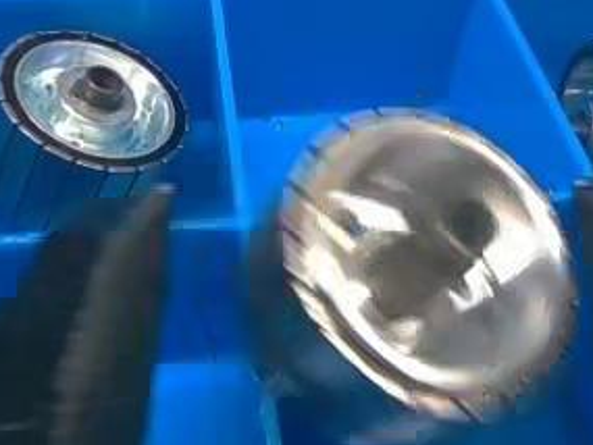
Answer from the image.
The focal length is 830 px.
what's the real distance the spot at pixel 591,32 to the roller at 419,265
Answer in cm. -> 9.3
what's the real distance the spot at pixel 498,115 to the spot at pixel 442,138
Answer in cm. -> 5.5
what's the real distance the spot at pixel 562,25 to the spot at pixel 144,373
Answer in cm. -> 11.8
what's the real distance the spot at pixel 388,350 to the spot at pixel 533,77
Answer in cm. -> 6.7
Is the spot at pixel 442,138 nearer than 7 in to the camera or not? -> yep
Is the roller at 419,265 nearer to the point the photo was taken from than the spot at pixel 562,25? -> yep
